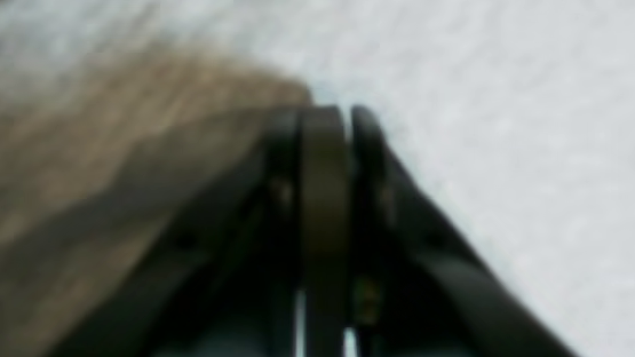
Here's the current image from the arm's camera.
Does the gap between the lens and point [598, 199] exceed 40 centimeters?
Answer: No.
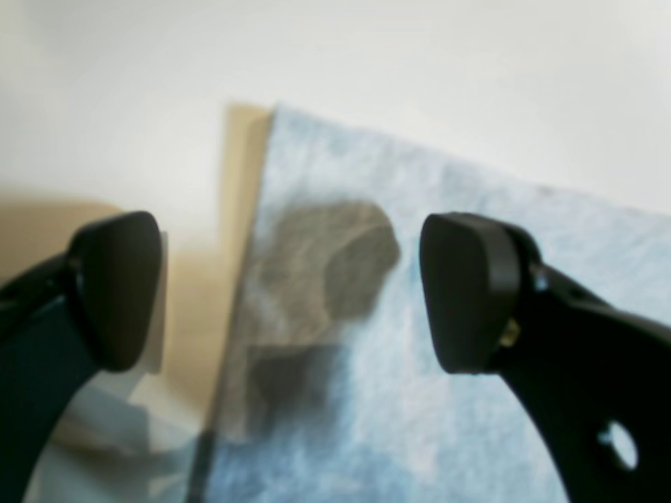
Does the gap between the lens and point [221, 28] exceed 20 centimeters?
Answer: No.
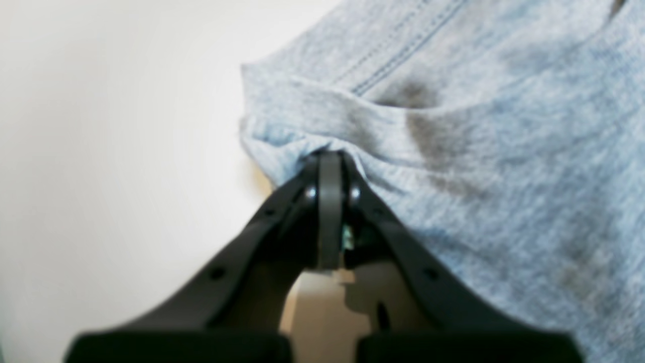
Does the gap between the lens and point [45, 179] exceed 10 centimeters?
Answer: Yes.
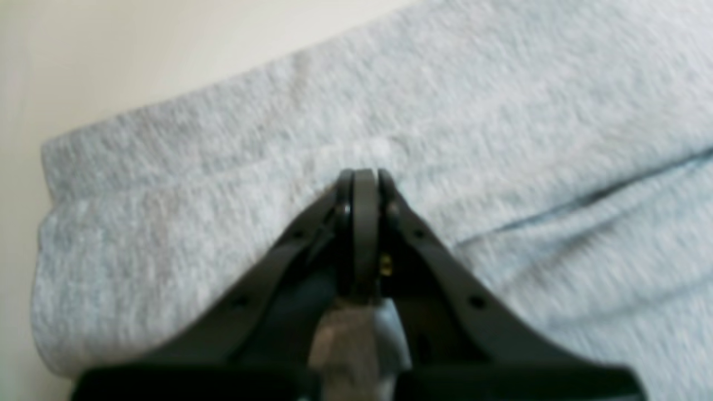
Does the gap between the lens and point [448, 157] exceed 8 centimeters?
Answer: Yes.
